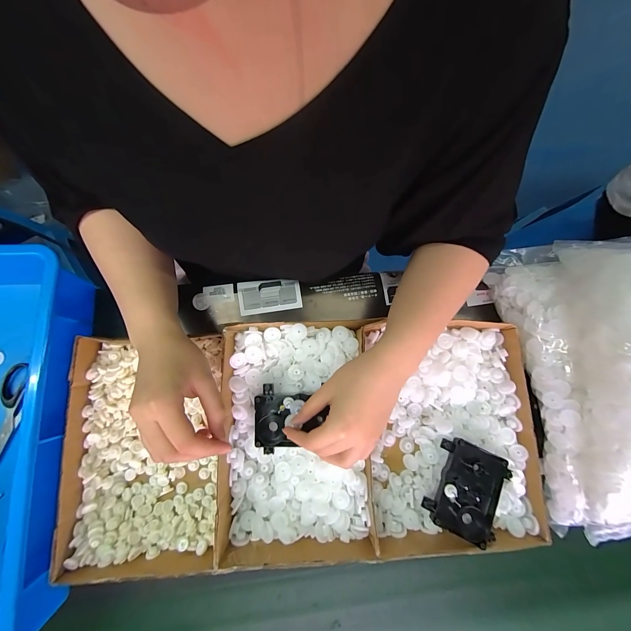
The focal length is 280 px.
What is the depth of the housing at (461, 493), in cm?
34.0
